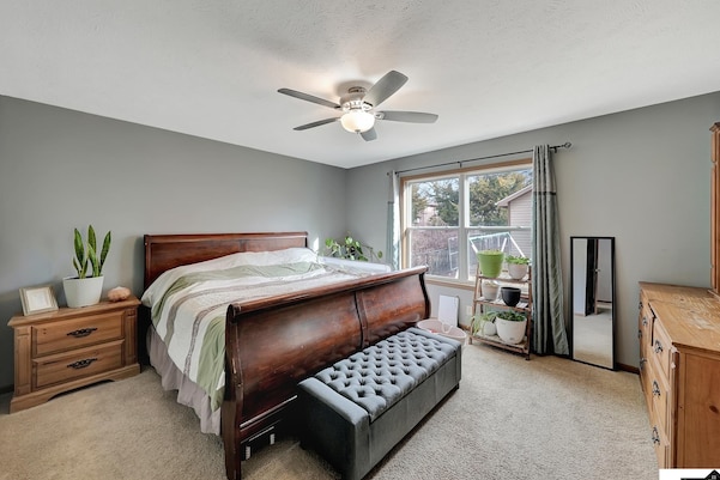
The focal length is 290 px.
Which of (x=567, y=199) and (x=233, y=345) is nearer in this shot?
(x=233, y=345)

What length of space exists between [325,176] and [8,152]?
11.3 ft

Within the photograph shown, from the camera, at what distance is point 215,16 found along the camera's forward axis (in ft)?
4.82

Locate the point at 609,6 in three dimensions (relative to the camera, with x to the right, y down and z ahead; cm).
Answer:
(123, -115, 137)

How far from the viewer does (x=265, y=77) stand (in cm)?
207

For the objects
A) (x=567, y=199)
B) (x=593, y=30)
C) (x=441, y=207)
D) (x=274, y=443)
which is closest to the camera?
(x=593, y=30)

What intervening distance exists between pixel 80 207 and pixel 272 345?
2.53 metres

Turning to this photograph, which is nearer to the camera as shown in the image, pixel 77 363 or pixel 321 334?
pixel 321 334

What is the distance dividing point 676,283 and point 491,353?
1.73 meters

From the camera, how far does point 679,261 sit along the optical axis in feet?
8.19

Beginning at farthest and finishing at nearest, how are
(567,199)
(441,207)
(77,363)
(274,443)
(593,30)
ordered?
(441,207), (567,199), (77,363), (274,443), (593,30)

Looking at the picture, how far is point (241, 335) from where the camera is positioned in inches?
66.0

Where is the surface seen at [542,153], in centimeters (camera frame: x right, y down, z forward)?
(199, -95, 308)

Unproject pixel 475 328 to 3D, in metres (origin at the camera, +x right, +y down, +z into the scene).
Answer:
(1.38, 1.05, 3.42)

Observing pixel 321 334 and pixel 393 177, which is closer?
pixel 321 334

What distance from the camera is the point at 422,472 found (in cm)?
165

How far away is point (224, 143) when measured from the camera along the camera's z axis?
3714 mm

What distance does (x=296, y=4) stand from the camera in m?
1.39

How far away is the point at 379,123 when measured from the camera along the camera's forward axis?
3065mm

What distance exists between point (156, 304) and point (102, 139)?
1.73 meters

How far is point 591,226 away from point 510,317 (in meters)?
1.25

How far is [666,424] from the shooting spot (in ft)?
4.70

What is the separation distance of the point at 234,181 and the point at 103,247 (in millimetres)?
1563
